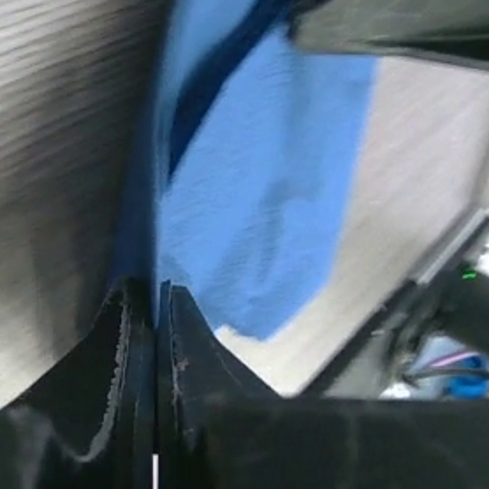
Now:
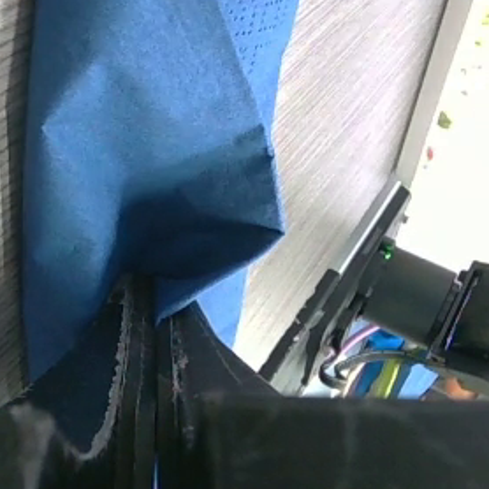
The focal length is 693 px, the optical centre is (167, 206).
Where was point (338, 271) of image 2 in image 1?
[416, 282]
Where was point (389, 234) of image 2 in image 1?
[469, 256]
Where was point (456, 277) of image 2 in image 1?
out of view
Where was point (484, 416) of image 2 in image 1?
on the gripper
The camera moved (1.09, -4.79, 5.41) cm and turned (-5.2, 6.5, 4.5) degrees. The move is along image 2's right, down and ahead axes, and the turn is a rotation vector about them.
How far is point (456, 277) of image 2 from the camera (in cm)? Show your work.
In image 1: out of view, so can't triangulate
Depth: about 50.5 cm
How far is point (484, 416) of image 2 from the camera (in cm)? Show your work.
In image 1: it moves with the camera, so can't triangulate
Depth: about 3.4 cm
